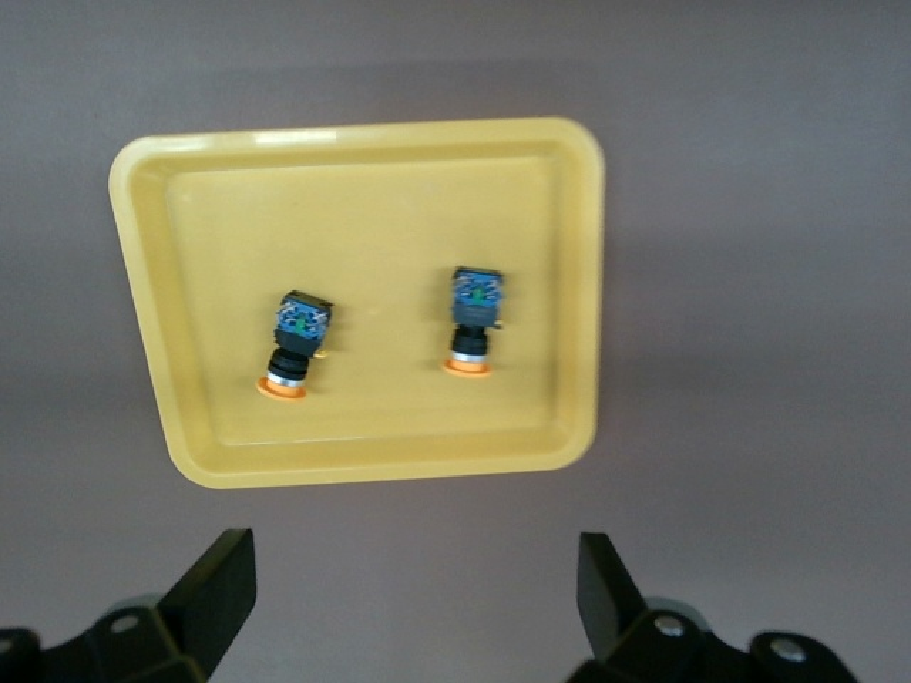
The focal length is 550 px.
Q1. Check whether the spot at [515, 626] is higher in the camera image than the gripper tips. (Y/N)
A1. N

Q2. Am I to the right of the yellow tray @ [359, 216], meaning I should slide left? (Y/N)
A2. Y

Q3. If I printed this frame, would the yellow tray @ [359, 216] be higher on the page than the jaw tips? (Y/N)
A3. Y

